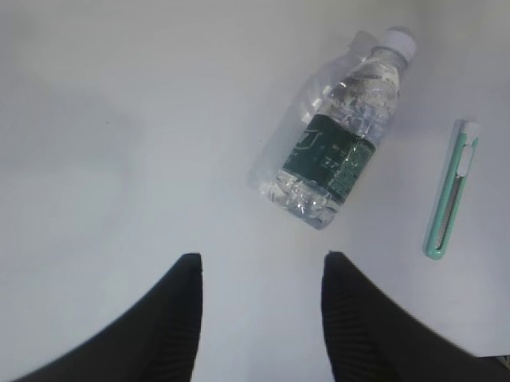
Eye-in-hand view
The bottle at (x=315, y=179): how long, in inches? I make the bottle at (x=315, y=179) about 7.3 in.
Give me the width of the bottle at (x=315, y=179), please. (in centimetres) Approximately 5.6 cm.
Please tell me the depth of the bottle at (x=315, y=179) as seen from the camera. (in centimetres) Estimated at 30.9 cm.
